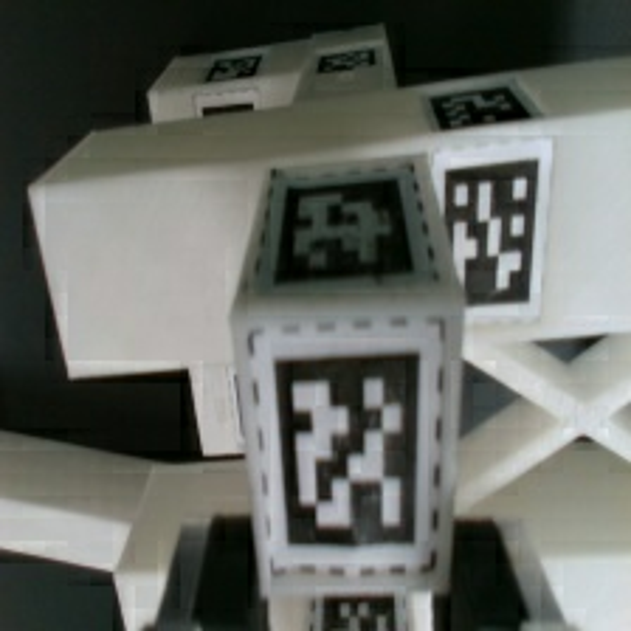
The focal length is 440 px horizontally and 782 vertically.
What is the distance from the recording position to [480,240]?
102 millimetres

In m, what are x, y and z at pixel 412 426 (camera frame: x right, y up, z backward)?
(0.013, -0.009, -0.064)

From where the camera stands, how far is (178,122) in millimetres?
129

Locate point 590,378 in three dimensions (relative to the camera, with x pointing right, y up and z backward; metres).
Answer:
(0.075, -0.011, -0.125)

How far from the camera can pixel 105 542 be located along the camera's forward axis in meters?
0.25

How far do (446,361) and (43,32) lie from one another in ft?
0.69

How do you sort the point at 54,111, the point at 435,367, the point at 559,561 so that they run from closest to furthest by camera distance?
the point at 435,367 < the point at 559,561 < the point at 54,111

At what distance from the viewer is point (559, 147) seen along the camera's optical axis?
95mm

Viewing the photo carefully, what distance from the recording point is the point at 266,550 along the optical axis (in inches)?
2.80

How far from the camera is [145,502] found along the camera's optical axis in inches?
6.47

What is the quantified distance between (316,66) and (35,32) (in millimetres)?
135

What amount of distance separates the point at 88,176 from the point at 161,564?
2.99 inches

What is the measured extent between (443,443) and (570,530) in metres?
0.09

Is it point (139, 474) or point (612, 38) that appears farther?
point (139, 474)

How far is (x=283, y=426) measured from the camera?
0.07 metres

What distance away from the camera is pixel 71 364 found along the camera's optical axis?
12.1cm

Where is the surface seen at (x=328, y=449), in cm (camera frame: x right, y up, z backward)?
(0.1, -1.2, -6.6)

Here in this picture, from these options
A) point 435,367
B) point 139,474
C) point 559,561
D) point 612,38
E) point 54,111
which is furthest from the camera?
point 139,474

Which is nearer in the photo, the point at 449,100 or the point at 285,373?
the point at 285,373

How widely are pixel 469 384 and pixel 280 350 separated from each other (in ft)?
0.61

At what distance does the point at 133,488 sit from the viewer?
0.820 ft

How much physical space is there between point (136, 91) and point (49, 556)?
160 mm
